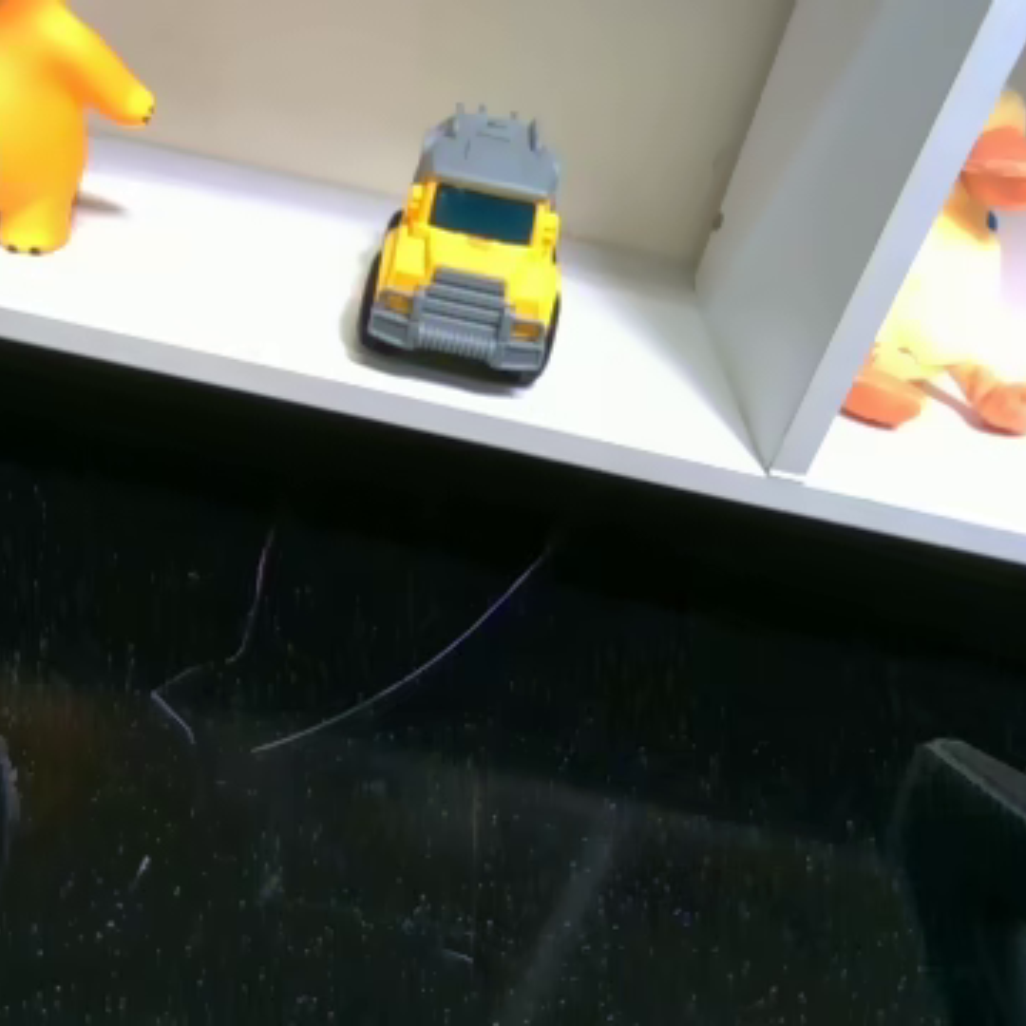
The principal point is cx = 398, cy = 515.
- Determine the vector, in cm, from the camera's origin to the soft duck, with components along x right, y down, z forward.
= (19.9, -8.3, 33.3)
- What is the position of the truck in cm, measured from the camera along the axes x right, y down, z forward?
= (2.2, -8.2, 27.6)
